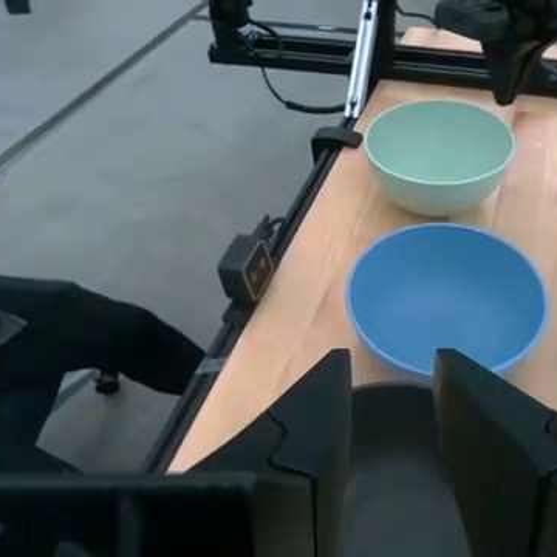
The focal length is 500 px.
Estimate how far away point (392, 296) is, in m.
0.436
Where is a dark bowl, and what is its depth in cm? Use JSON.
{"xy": [403, 523], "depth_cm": 30.5}
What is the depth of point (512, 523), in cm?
6.9
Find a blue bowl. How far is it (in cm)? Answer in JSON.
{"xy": [443, 288], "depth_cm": 44.8}
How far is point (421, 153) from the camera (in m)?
0.563
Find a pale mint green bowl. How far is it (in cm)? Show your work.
Position in the image: (440, 144)
Opposite edges: (369, 158), (511, 158)
Size in the image = 511 - 369 = 142 px
Physical size ≈ 14.4 cm
Depth = focal length * physical size / size in the image = 500 * 14.4 / 142 = 50.7 cm
